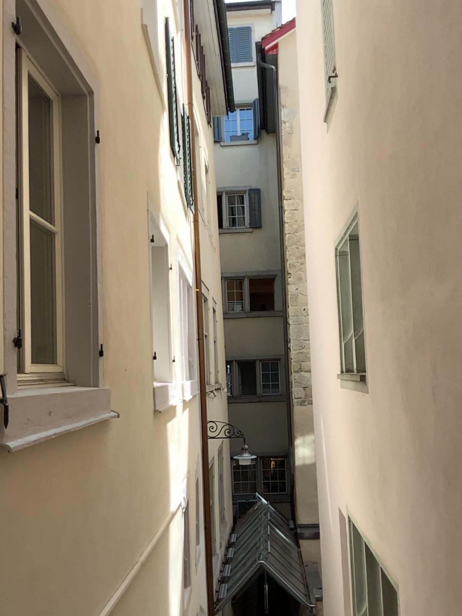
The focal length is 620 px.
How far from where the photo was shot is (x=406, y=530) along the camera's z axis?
344cm

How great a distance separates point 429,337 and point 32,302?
1.83 m

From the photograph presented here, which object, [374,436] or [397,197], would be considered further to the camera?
[374,436]

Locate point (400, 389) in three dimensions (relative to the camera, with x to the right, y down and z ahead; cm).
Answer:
(97, 47, 355)

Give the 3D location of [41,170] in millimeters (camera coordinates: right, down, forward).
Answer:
(-886, -639, 2930)

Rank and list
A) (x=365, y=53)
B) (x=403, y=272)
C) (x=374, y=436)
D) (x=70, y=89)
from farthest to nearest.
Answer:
(x=374, y=436)
(x=365, y=53)
(x=403, y=272)
(x=70, y=89)

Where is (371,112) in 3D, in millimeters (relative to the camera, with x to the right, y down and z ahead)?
(895, -1247, 3979)

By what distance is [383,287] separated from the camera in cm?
392

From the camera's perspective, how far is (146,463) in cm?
396

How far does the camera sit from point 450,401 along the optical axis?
104 inches

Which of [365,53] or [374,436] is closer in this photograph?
[365,53]

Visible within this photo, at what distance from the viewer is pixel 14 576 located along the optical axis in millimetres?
2008

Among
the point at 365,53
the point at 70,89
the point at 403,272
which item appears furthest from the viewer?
the point at 365,53

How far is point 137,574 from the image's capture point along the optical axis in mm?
3658

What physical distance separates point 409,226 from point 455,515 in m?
1.42

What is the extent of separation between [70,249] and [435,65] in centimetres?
190

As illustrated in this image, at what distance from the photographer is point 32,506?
2.19 metres

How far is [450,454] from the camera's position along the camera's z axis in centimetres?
265

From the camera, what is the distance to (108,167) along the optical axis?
3558 millimetres

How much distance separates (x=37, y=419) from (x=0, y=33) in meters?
1.31

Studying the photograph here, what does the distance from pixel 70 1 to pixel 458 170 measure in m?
1.94

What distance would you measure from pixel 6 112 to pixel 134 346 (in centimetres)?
184
